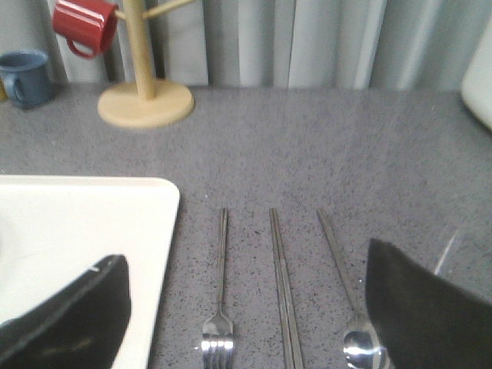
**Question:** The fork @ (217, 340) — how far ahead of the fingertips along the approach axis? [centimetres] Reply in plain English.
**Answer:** About 14.3 centimeters.

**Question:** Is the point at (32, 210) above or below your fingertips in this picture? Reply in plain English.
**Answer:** The point at (32, 210) appears above the fingertips in the picture.

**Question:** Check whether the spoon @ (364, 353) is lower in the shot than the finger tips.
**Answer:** Yes.

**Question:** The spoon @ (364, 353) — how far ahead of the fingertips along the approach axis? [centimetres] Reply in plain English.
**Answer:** About 14.0 centimeters.

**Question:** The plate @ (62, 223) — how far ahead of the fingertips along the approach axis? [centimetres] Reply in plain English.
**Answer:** About 26.3 centimeters.

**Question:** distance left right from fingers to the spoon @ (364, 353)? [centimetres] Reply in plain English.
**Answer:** Estimate: 9.3 centimeters to the right.

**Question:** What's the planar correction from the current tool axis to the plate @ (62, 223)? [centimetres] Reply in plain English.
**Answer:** Go 19.7 centimeters to the left and 11.9 centimeters down.

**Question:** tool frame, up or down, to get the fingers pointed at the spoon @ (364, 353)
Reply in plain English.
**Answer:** It's down.

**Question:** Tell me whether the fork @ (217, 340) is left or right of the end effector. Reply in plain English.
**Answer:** I'd say left.

